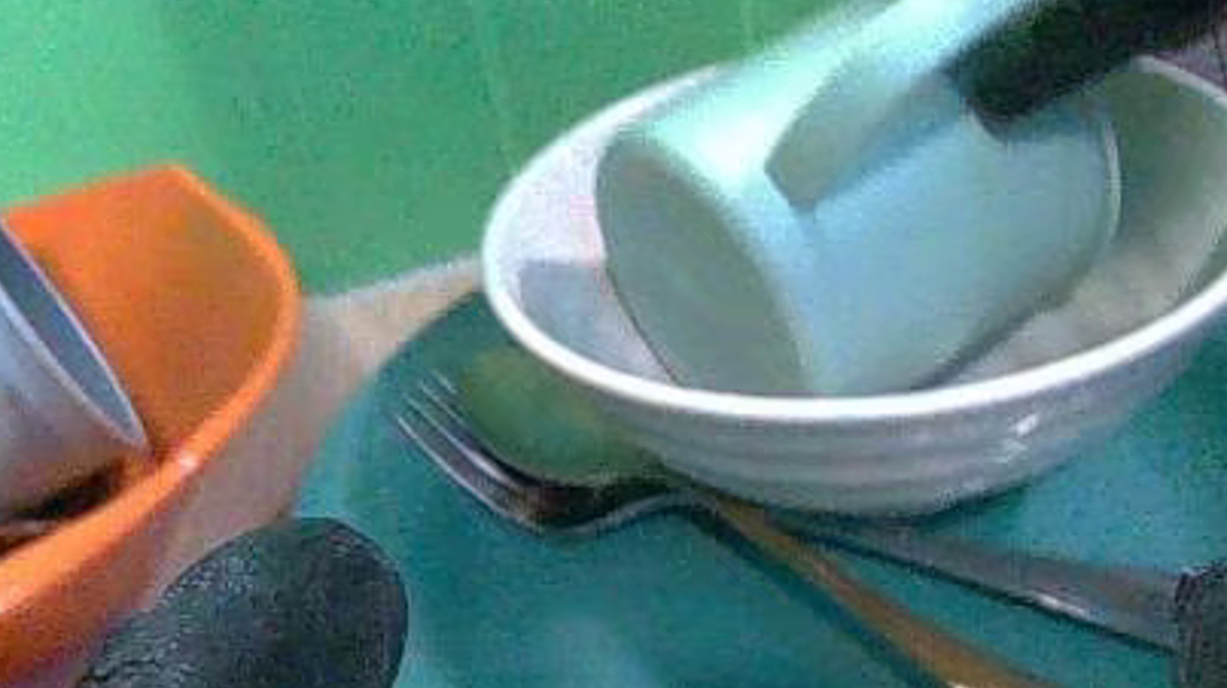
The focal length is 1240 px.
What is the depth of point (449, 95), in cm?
36.2
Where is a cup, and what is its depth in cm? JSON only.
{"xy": [820, 226], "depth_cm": 20.8}
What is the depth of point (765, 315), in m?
0.217
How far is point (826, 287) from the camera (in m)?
0.209
